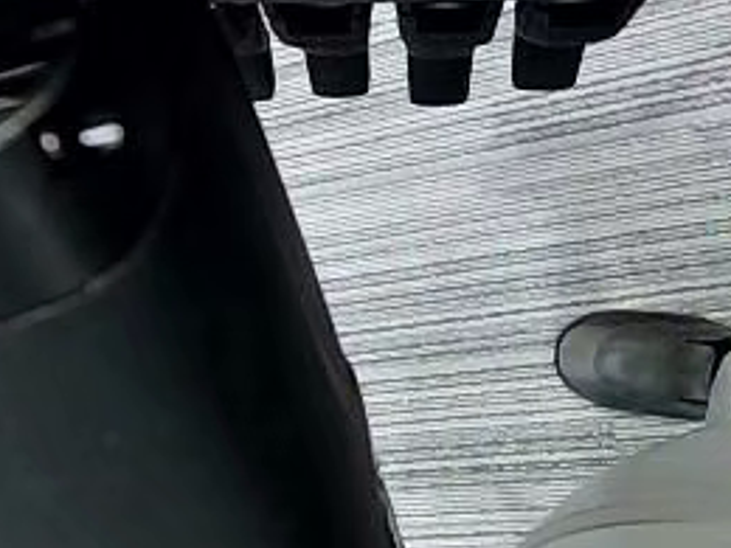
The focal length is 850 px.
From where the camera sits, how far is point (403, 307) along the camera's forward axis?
641 millimetres

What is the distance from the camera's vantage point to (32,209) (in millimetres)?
54

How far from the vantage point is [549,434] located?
600 mm

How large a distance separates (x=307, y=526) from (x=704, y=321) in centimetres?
53.7

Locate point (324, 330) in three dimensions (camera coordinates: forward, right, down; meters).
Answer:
(0.076, -0.004, 0.005)

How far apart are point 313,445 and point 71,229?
1.14 inches

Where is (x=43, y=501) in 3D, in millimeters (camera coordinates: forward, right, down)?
(64, -24, 17)

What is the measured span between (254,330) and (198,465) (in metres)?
0.01

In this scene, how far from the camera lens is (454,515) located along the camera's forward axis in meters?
0.62

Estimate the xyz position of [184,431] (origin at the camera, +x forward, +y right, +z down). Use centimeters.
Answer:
(6.4, -1.4, 1.2)

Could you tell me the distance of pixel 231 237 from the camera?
0.207 feet

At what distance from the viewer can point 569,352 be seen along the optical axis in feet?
1.90

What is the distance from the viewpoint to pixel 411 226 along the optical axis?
25.28 inches

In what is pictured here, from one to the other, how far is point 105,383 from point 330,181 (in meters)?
0.61

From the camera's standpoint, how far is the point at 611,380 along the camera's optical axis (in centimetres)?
55.4

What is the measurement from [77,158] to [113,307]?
0.034 feet

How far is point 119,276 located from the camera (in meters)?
0.06

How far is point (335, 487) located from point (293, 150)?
61.7cm
